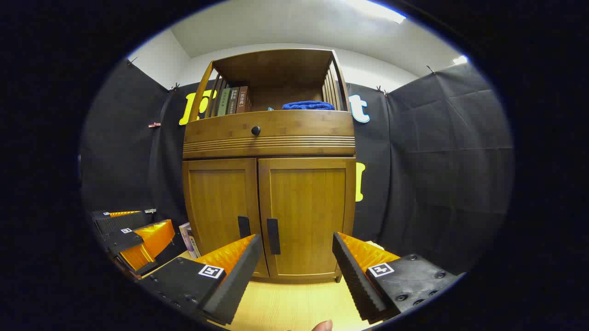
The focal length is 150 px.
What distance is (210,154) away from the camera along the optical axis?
41.6 cm

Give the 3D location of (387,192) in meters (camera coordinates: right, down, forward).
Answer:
(0.781, 0.224, 1.065)

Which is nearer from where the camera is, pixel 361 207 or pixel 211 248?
pixel 211 248

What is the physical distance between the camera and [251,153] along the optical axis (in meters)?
0.414

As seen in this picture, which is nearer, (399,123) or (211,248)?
(211,248)

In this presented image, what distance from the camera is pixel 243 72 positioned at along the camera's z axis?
60.8 cm

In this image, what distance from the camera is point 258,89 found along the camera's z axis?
79.5 cm

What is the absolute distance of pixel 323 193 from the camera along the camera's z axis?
1.368 ft

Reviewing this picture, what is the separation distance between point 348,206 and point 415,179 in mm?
783

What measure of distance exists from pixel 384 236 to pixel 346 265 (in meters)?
1.323

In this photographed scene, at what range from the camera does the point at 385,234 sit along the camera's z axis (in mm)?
1004

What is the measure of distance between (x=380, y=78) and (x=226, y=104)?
1486mm

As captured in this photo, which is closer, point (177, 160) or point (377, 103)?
point (177, 160)

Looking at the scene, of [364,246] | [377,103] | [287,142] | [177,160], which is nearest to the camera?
[364,246]

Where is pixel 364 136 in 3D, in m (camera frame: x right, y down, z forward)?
(0.529, -0.287, 1.027)

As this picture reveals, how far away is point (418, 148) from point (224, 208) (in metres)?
1.184

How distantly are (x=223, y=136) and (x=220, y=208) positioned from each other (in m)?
0.264

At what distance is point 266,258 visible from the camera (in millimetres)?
420

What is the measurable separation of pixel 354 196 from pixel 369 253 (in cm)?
35.5

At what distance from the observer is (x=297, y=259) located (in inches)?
16.60

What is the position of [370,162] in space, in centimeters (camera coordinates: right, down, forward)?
(57.7, -5.8, 103.8)

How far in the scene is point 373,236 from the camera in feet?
3.516

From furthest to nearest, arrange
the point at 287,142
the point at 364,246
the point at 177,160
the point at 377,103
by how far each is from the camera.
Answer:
1. the point at 377,103
2. the point at 177,160
3. the point at 287,142
4. the point at 364,246
